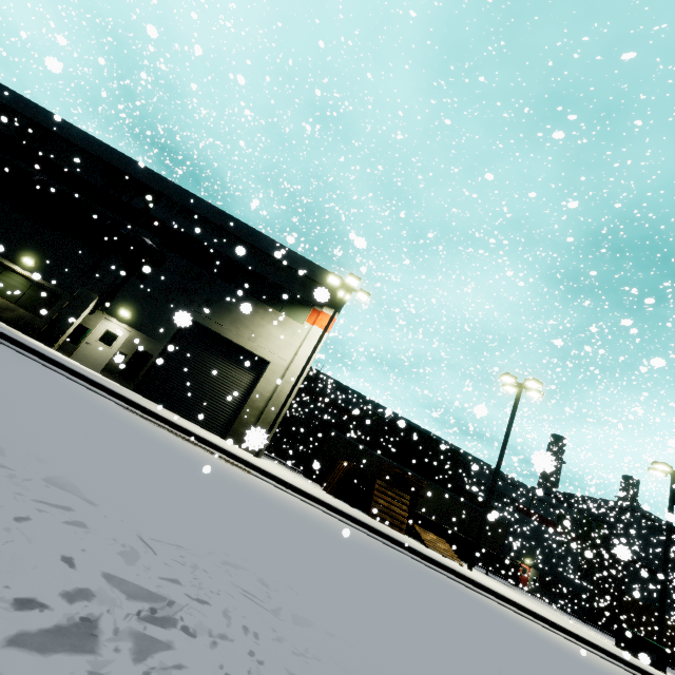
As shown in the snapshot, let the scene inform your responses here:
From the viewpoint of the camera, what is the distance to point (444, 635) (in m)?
4.01

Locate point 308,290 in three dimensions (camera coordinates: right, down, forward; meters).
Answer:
(-1.71, -2.76, 19.84)

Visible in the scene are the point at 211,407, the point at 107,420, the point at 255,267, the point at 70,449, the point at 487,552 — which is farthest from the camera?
the point at 487,552

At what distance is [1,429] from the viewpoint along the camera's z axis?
3070 mm

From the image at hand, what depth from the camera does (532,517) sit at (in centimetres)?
4197

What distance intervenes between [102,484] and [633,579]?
209 feet

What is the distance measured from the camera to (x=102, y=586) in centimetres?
170

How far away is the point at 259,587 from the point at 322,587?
1057mm

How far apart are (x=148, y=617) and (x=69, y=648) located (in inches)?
16.7

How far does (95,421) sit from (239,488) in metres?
2.84

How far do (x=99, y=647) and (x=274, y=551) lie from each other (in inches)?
106

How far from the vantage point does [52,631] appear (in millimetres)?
1297

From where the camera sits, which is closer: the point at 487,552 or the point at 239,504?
the point at 239,504

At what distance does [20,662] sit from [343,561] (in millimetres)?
4752

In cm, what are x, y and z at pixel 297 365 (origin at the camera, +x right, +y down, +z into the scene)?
(-214, 151, 1823)

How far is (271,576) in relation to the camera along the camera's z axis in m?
2.96

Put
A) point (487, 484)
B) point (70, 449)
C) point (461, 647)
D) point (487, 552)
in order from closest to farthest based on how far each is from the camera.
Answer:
1. point (70, 449)
2. point (461, 647)
3. point (487, 552)
4. point (487, 484)

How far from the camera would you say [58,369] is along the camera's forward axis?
10.1m

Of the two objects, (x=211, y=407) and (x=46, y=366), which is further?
(x=211, y=407)

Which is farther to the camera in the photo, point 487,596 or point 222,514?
point 487,596

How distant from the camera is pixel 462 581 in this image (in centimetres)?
1083

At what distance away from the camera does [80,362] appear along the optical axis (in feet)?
53.2

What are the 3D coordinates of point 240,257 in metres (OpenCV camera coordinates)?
(-5.57, -4.59, 19.47)
